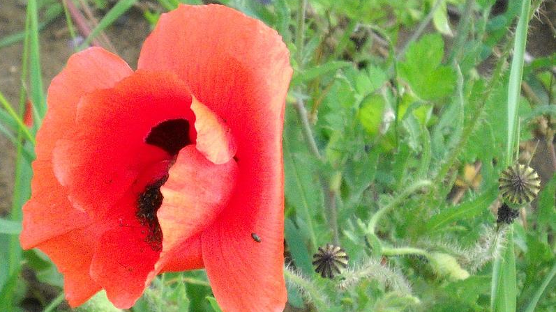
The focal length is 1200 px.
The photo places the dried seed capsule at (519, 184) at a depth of 26.4cm.
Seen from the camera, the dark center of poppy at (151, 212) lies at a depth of 27.9cm.
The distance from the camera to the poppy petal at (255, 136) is 26.0cm.
